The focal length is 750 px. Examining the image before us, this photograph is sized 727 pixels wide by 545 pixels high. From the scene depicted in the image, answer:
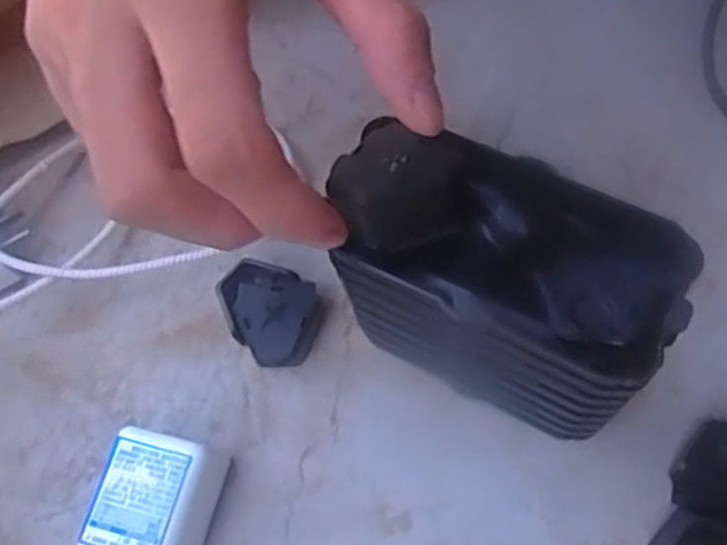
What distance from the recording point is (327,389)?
13.58 inches

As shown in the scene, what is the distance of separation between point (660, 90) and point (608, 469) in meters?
0.198

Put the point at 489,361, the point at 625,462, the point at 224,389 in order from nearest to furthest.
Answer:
the point at 489,361 < the point at 625,462 < the point at 224,389

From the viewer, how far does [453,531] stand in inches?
12.35

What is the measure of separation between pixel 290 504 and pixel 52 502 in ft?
0.342

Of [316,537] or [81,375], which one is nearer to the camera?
[316,537]

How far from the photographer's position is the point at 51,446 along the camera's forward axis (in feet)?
1.150

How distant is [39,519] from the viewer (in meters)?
0.341

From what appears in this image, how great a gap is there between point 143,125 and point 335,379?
0.192 m

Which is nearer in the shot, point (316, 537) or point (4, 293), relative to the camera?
point (316, 537)

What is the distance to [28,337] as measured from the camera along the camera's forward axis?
371 millimetres

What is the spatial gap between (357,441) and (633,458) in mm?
118

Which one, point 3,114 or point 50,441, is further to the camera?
point 3,114

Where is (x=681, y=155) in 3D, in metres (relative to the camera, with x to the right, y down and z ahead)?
(0.161, -0.059, 0.369)

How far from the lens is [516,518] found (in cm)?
31.3

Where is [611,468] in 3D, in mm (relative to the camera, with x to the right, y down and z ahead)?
(105, 83, 316)

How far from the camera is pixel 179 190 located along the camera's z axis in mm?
182

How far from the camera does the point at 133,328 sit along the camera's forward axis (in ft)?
1.201

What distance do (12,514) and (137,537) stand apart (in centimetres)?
8.2

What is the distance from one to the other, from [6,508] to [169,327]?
101mm

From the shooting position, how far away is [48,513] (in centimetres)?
34.1

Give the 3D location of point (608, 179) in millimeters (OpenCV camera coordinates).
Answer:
(123, -47, 368)

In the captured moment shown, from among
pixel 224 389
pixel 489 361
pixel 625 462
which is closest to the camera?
pixel 489 361
